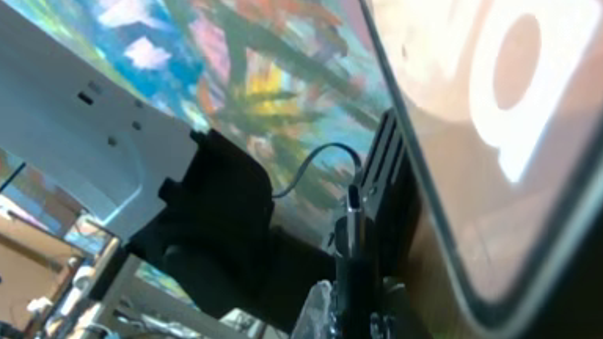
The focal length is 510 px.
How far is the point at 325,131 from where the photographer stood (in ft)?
3.935

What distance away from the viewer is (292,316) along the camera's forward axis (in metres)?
0.347

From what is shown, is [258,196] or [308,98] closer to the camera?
[258,196]

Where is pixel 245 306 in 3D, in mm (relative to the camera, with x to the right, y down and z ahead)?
(-35, 88, 338)

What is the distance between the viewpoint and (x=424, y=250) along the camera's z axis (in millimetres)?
351

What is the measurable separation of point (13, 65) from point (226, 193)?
0.134m

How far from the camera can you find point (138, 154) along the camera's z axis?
0.297 m

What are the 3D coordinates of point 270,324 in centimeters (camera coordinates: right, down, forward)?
(-1.9, 10.2, 34.8)

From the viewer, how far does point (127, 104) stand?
30.6 centimetres

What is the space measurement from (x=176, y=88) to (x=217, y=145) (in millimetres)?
1018

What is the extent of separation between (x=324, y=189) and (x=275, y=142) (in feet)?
0.638

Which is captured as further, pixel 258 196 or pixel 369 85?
pixel 369 85

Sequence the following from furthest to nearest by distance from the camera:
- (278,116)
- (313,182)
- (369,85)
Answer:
1. (313,182)
2. (278,116)
3. (369,85)

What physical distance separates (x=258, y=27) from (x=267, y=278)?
0.761 metres

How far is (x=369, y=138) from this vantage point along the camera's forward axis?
1.158 metres

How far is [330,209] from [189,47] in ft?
1.971

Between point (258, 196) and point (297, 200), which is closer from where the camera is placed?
point (258, 196)

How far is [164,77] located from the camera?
4.186 feet

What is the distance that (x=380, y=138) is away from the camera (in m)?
0.459

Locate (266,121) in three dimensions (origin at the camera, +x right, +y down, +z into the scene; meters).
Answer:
(-0.084, -0.119, 1.264)

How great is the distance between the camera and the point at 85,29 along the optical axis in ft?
4.060

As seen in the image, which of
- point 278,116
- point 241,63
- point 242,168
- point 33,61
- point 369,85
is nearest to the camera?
point 33,61

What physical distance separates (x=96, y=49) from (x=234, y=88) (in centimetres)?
37.6
